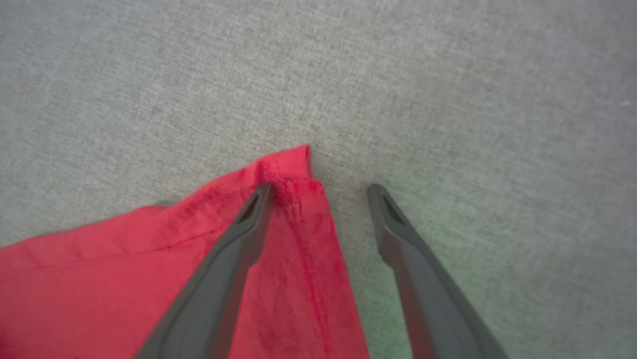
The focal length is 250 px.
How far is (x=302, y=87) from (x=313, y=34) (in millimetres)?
22

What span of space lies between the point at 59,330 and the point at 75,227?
0.053 metres

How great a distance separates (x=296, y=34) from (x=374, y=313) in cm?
12.4

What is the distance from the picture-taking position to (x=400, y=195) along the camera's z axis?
0.333ft

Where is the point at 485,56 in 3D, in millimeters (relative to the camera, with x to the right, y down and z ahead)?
(70, -50, 98)

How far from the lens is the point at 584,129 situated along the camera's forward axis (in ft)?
0.320

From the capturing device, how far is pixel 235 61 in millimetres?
102

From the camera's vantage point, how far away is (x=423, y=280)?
6.7 centimetres

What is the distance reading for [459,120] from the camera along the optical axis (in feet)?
0.325

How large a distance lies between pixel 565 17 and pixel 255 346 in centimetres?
19.5

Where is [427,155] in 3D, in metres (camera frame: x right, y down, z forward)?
(0.046, -0.009, 0.100)

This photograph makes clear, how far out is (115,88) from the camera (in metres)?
0.106

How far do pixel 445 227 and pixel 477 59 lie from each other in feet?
0.233

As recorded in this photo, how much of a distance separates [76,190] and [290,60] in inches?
4.58

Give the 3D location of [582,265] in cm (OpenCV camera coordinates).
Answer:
(11.7, 3.9, 10.0)

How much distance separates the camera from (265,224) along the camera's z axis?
92 mm

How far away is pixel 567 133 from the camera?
3.85 inches

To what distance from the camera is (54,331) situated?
0.110m
